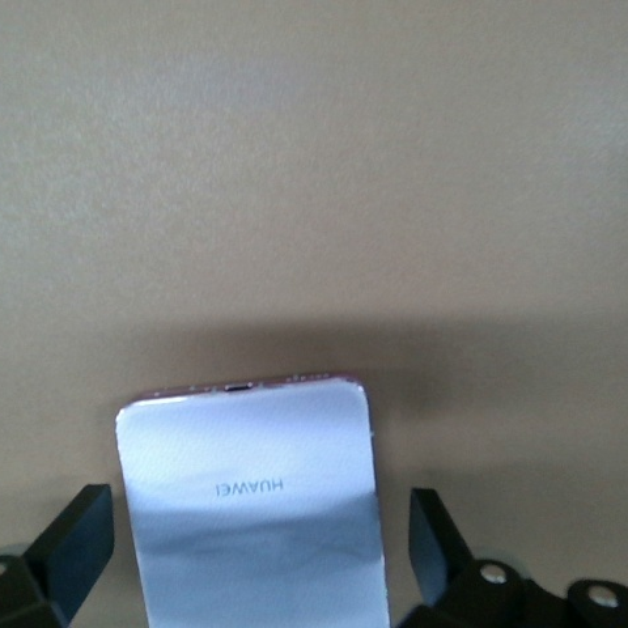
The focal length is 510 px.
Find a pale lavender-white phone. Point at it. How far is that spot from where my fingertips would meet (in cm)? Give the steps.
Where the fingertips would meet: pixel (265, 500), depth ≈ 16.4 cm
Pale lavender-white phone: pixel (250, 476), depth ≈ 14.6 cm
Forward = object depth - fingertip depth = 14.6 - 16.4 = -1.8 cm
Right of the fingertips ≈ -0.3 cm
Down from the fingertips ≈ -1.3 cm
Total distance = √(forward² + right² + down²) = √((-1.8)² + (-0.3)² + (-1.3)²) = 2.2 cm
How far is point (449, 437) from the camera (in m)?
0.169
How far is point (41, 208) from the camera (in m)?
0.154
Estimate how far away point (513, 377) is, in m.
0.168
